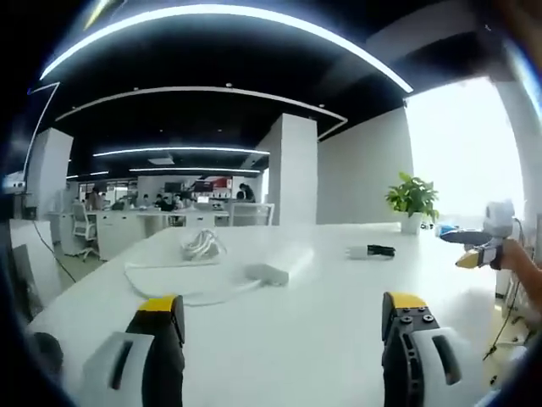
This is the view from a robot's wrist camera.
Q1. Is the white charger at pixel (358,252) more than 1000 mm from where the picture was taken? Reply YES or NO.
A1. NO

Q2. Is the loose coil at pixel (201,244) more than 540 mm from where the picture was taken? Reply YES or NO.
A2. NO

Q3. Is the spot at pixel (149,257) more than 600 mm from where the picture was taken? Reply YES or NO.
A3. NO

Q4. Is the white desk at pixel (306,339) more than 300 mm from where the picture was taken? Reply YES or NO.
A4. NO

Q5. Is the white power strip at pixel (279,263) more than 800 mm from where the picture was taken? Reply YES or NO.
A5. NO

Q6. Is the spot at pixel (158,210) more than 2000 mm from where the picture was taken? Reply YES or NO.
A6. YES

